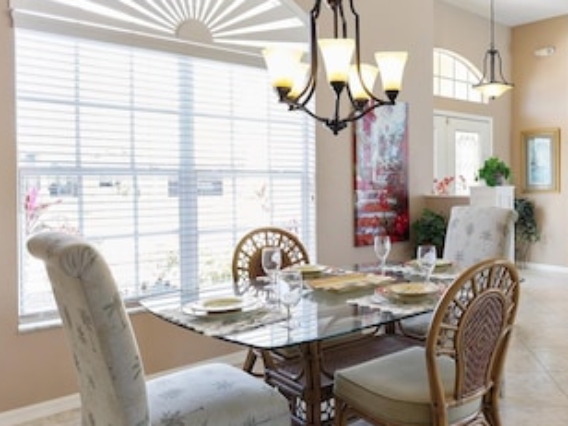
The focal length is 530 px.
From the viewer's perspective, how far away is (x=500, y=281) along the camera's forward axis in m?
1.74

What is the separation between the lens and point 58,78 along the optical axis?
3.13m

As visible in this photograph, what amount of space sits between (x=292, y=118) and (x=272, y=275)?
6.80 feet

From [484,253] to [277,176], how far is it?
5.26 feet

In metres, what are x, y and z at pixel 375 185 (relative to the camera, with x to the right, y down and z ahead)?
(0.78, -0.23, 4.39)

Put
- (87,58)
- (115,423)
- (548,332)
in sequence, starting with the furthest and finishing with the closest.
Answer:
(548,332)
(87,58)
(115,423)

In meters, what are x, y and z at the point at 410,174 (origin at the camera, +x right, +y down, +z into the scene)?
(1.14, -0.34, 4.61)

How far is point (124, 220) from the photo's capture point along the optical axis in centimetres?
334

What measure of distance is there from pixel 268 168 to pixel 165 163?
2.43 ft

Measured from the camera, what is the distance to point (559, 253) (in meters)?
6.64

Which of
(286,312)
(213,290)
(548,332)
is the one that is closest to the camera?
(286,312)

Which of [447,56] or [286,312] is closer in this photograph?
[286,312]

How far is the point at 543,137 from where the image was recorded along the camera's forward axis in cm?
682

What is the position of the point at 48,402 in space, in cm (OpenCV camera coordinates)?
(-120, 100, 311)

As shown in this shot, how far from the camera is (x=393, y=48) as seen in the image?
4457 mm

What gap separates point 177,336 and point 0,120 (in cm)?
153

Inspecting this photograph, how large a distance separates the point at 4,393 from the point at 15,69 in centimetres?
163

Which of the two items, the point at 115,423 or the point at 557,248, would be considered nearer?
the point at 115,423

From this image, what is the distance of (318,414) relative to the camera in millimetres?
2092

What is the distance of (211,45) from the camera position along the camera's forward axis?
141 inches

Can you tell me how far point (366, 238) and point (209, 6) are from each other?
6.77ft

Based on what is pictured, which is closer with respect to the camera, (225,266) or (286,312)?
(286,312)

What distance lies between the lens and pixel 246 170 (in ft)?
12.5
